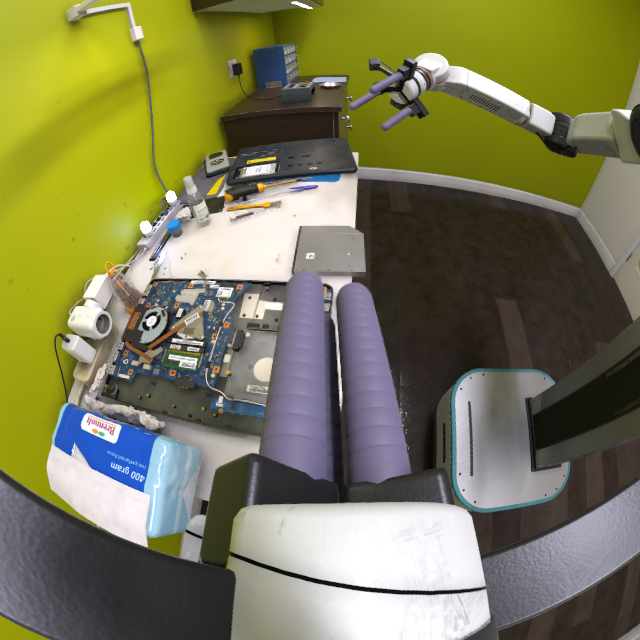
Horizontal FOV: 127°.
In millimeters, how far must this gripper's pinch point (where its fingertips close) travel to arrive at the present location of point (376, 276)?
1389

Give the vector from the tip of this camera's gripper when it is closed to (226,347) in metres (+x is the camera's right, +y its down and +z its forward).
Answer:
(-0.147, 0.054, 0.287)

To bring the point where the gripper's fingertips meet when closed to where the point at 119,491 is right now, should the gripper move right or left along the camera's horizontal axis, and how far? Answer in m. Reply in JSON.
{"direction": "left", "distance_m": 0.232}

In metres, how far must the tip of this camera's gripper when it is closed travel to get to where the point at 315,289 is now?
0.026

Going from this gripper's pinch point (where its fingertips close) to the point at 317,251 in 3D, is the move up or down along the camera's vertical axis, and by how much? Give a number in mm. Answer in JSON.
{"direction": "up", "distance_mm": 116}

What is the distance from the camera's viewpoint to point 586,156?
132.5cm

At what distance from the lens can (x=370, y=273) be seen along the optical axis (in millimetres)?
1494

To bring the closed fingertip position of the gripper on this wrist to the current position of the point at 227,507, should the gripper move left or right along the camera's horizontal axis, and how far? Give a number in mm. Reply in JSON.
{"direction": "left", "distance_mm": 20}

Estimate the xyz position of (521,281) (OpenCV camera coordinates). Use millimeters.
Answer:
(1201, -229, 1419)

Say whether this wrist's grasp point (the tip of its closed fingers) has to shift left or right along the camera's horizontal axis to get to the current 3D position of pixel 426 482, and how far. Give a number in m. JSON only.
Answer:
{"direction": "right", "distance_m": 0.021}

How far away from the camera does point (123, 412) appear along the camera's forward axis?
347mm

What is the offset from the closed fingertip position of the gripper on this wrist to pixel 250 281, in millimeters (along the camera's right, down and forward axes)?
(-123, -56, 348)

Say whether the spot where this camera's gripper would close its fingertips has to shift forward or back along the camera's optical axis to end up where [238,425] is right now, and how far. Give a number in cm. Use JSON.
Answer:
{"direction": "forward", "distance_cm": 22.1}

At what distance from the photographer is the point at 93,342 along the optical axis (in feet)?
1.399

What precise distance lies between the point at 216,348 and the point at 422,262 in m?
1.371

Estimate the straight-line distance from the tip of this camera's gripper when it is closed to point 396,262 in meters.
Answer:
1.482

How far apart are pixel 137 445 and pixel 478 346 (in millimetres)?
1356

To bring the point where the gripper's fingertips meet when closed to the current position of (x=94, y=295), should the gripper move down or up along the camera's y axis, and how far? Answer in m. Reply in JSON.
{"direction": "up", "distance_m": 0.033}

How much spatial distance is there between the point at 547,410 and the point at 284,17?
7.655ft

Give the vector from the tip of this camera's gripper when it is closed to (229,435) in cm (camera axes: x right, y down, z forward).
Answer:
(-12.8, 17.2, 22.5)
